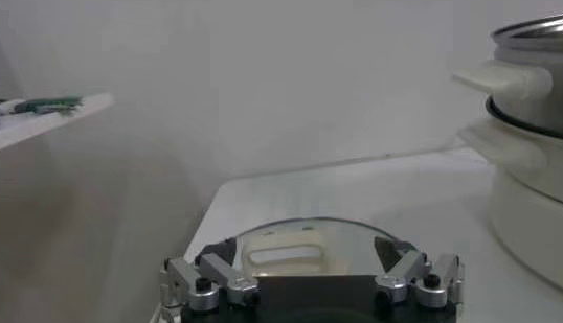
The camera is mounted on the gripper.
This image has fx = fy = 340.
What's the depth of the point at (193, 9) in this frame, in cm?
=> 57.4 centimeters.
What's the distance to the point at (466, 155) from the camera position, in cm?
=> 59.7 centimeters.
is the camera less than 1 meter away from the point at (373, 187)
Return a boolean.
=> True
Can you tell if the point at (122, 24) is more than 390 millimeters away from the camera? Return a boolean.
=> True
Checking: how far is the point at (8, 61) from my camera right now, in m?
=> 0.622 meters.
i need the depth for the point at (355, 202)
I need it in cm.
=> 51.2 centimeters.
